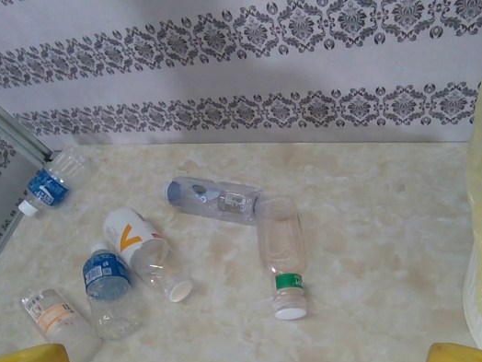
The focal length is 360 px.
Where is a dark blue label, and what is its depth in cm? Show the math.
Pixel: (44, 186)
Endpoints: (39, 198), (55, 180)
Apparent span = √((55 − 39)² + (198 − 180)²) = 24 px
True span ≈ 4.7 cm
Depth = focal length × true span ÷ apparent span = 360 × 4.7 ÷ 24 = 70.5 cm
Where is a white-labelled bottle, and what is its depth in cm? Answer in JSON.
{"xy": [60, 324], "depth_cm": 51.8}
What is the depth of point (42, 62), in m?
0.616
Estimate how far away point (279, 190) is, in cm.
57.9
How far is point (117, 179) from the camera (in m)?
0.724
